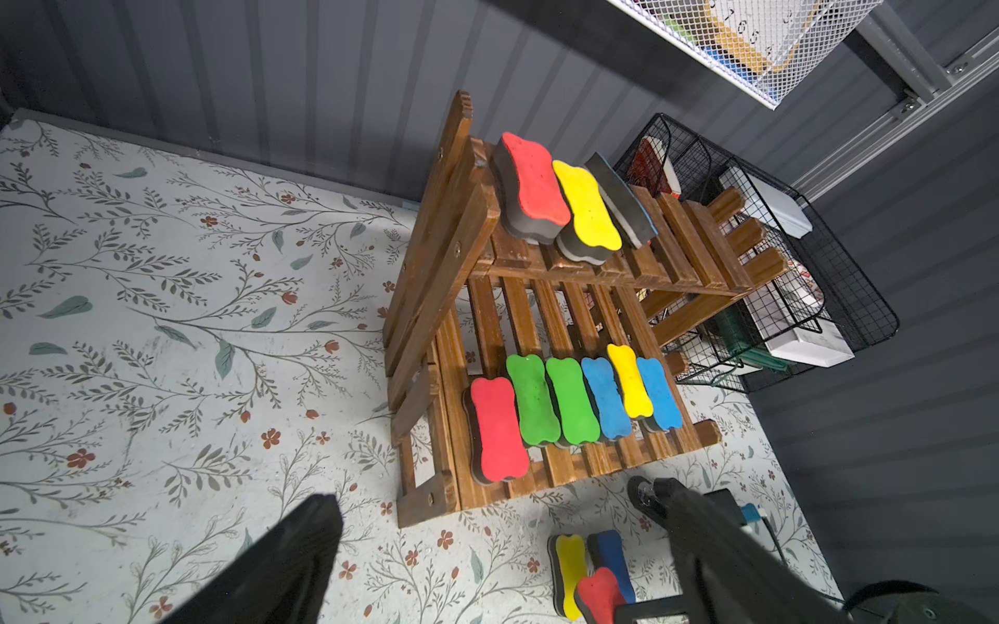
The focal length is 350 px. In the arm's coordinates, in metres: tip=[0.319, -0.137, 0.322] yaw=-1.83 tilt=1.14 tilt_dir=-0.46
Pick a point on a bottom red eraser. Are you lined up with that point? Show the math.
Bottom red eraser: pixel (598, 592)
Spot straight below the gripper: (366, 564)
Offset right in the image ≈ 0.189 m
Offset up in the image ≈ -0.020 m
Image right, in the arm's axes = (cos(yaw), sin(yaw)) = (cos(-1.83), sin(-1.83)) = (-0.256, -0.967)
Image up, in the arm's axes = (-sin(yaw), cos(yaw)) = (0.967, -0.256)
Move = offset right * image right + offset up * image up = 0.189 * (-0.256, -0.967) + (-0.020) * (0.967, -0.256) = (-0.068, -0.178) m
Goal = tip + move = (0.319, -0.137) + (-0.068, -0.178) = (0.251, -0.315) m
Length of the move = sqrt((-0.068)^2 + (-0.178)^2) = 0.191 m
Lined up (within 0.02 m)? 0.191 >= 0.02, so no
